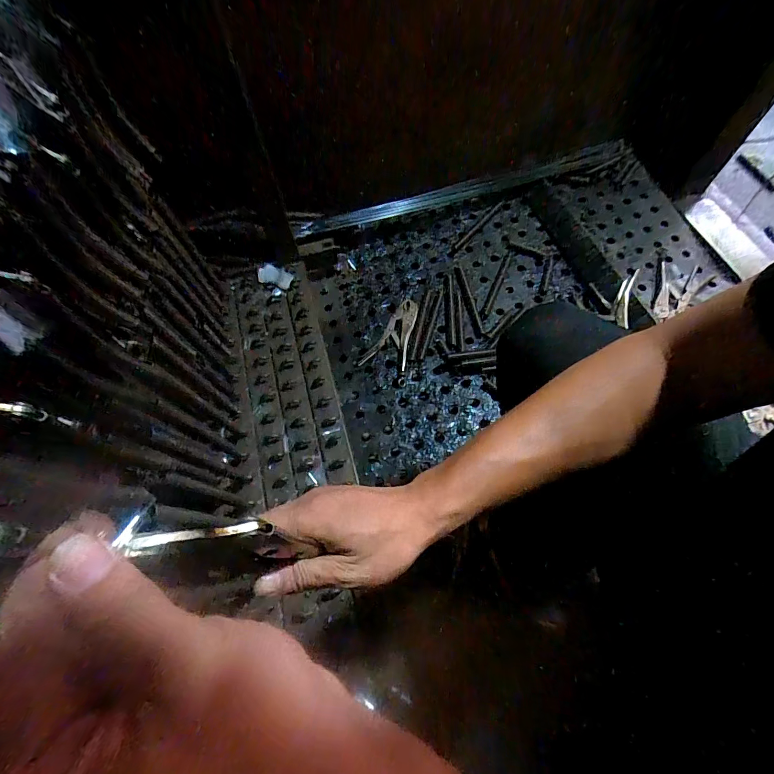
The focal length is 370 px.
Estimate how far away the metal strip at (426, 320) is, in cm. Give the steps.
Edges: (438, 287), (415, 362)
True size ~ 19.5 cm
Apparent size = sqrt((438 - 415)**2 + (362 - 287)**2) = 78 px
Distance = focal length * true size / apparent size = 370 * 19.5 / 78 = 92.5 cm
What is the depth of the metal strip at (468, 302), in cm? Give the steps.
Edges: (457, 266), (481, 338)
True size ~ 19.4 cm
Apparent size = sqrt((481 - 457)**2 + (338 - 266)**2) = 76 px
Distance = focal length * true size / apparent size = 370 * 19.4 / 76 = 94.4 cm
